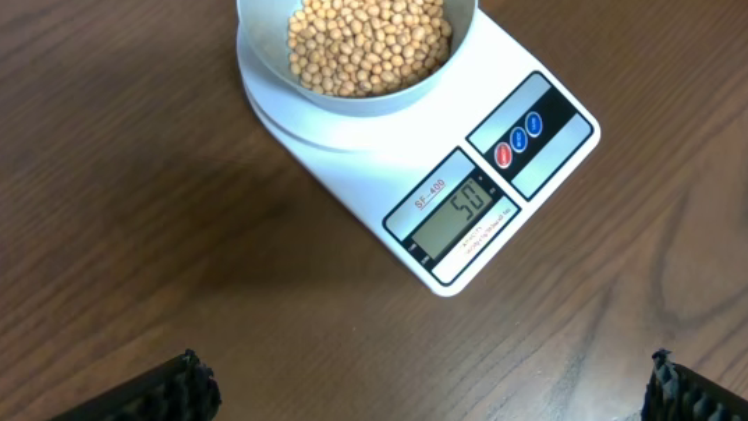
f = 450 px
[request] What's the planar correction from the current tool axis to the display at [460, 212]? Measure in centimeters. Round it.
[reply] To line the gripper up with the display at [460, 212] in its own frame, it should move 2 cm right and 4 cm down.
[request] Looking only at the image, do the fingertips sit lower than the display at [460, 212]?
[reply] Yes.
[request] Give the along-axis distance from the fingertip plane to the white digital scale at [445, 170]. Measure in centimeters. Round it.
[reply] The white digital scale at [445, 170] is 19 cm ahead.
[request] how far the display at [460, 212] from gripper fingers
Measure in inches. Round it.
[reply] 7 in in a straight line.
